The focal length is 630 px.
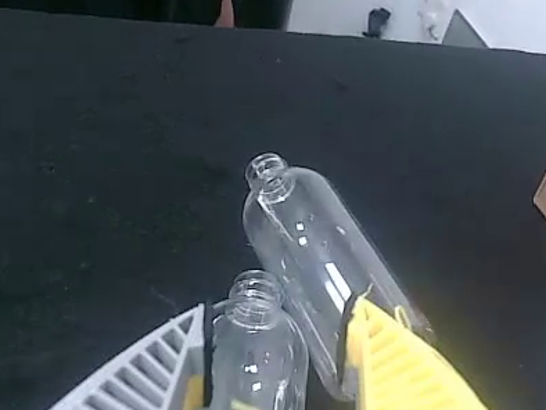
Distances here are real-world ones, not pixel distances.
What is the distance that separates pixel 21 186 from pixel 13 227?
26mm

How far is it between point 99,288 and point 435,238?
15.7cm

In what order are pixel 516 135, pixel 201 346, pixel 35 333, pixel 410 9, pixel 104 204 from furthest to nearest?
pixel 410 9
pixel 516 135
pixel 104 204
pixel 35 333
pixel 201 346

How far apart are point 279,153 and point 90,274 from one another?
0.124 meters

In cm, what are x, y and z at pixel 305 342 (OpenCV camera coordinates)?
(1.2, 4.9, 22.3)

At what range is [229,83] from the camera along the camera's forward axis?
0.375 m

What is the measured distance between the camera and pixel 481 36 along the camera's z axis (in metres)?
1.394

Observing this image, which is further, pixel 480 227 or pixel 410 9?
pixel 410 9

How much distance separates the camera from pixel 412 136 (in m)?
0.365

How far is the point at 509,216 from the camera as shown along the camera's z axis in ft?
1.064

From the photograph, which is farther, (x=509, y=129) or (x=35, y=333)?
(x=509, y=129)

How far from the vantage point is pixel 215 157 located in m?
0.321

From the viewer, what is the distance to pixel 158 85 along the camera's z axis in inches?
14.22

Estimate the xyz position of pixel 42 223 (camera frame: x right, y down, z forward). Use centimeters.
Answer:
(-9.7, 0.8, 26.8)

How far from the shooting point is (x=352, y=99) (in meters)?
0.385

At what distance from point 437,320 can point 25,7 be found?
1.793 feet

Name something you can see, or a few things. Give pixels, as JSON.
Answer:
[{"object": "clear open-necked bottle", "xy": [257, 402]}]

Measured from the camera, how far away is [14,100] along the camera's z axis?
329 millimetres
